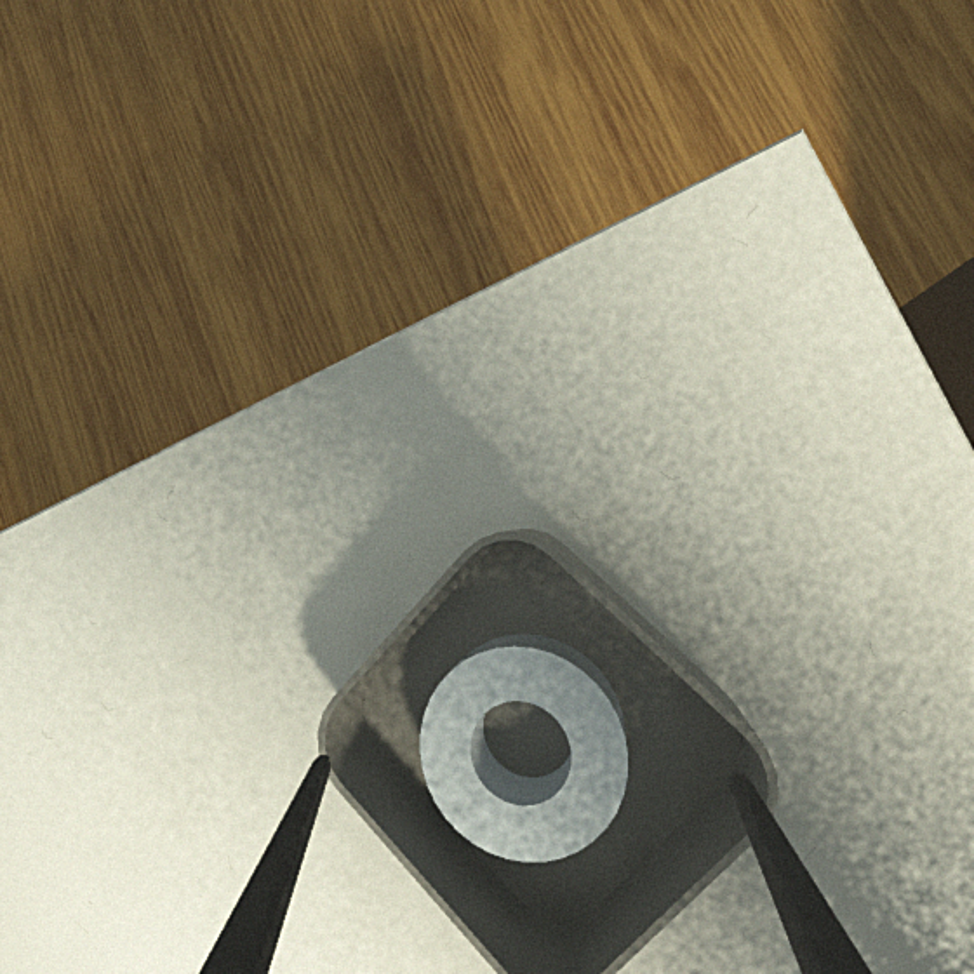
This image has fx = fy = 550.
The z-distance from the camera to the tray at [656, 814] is 181mm.
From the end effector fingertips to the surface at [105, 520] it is 217mm.
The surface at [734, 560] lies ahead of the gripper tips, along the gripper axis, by 82mm.
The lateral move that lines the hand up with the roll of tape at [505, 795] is 4mm to the left.
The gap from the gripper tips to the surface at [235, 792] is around 165mm.
